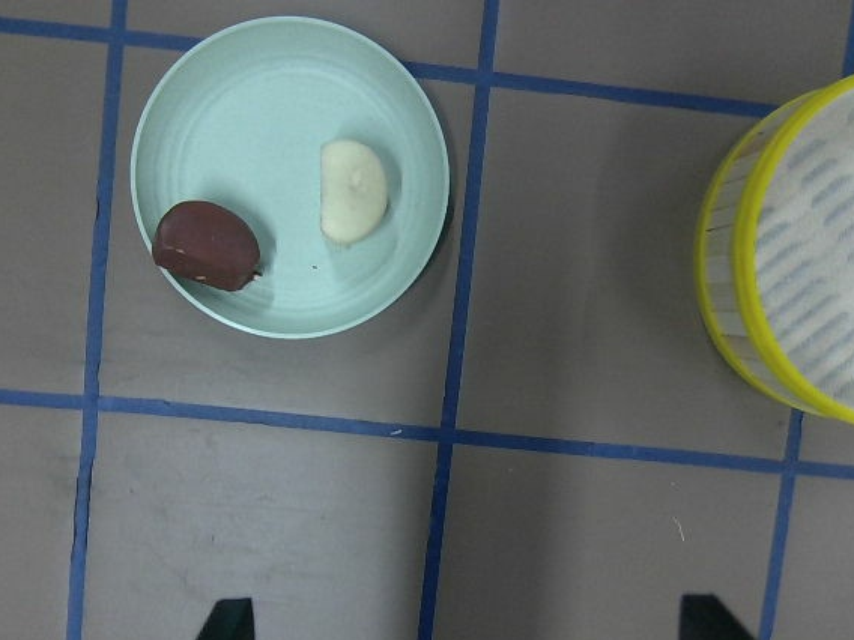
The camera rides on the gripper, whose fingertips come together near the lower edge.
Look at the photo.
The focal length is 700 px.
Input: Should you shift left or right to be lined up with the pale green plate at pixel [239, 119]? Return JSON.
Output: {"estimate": "left"}
